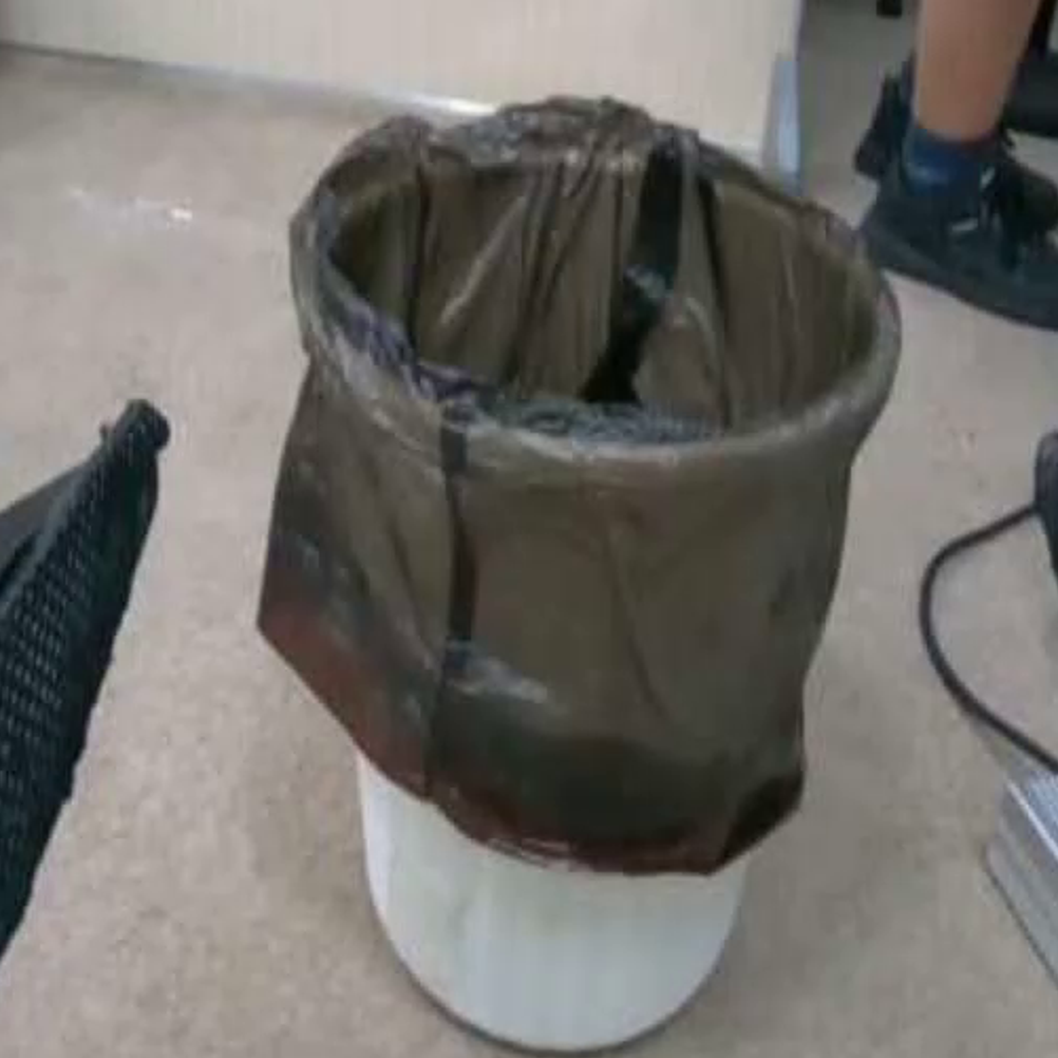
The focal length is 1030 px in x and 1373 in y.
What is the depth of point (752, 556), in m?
0.348
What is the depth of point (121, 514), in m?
0.104
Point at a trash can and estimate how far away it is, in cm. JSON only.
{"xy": [602, 353], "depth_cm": 55.7}
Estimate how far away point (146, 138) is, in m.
1.290
